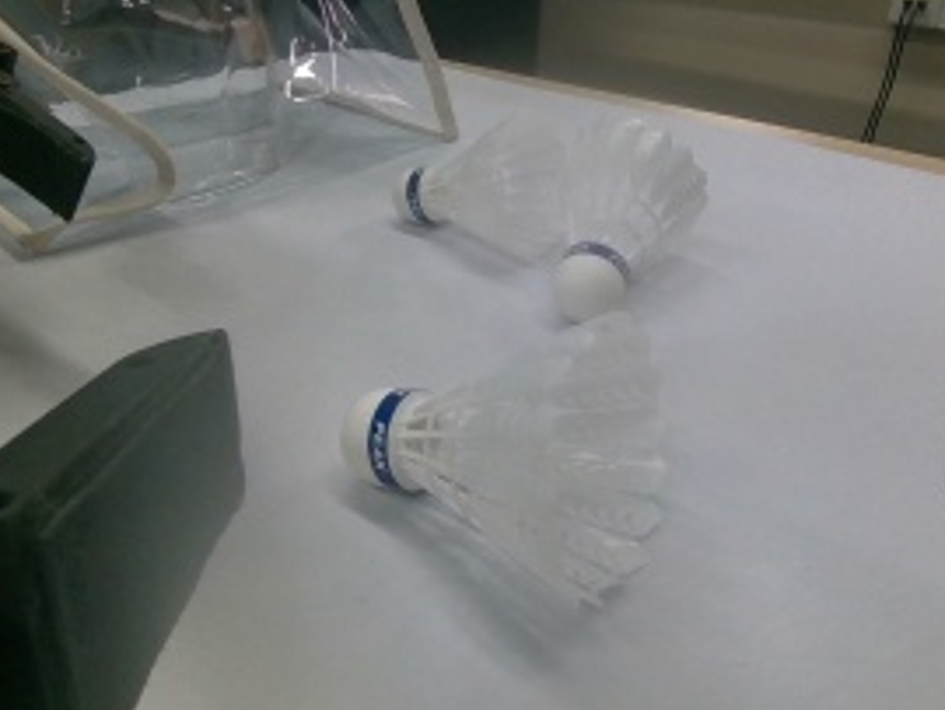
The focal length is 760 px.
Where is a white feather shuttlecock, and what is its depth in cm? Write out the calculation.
Position in the image: (488, 194)
Endpoints: (470, 232), (508, 119)
Size in the image = √((508 − 470)² + (232 − 119)²) = 119 px
Physical size ≈ 5.0 cm
Distance from the camera = focal length × physical size ÷ size in the image = 760 × 5.0 ÷ 119 = 31.9 cm
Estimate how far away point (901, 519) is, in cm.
19.4
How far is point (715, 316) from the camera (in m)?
0.28
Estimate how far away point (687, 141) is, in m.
0.47
